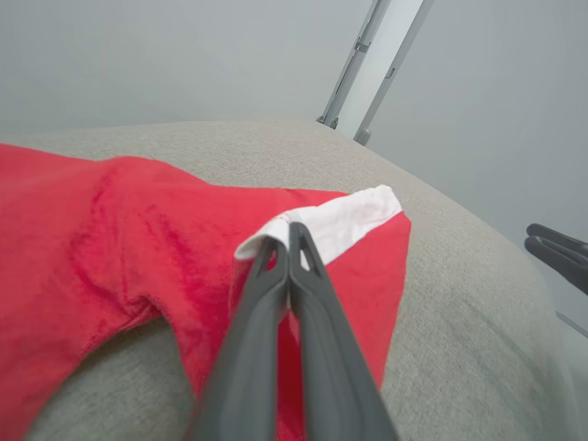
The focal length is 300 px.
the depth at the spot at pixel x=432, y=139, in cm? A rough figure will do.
roughly 93 cm
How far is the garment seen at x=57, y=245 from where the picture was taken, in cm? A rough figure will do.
roughly 10 cm
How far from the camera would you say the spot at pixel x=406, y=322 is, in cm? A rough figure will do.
roughly 21 cm
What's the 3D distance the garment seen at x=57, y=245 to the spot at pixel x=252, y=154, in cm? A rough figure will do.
roughly 23 cm
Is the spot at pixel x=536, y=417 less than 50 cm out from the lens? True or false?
true
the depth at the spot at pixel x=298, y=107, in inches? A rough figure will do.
roughly 36 in
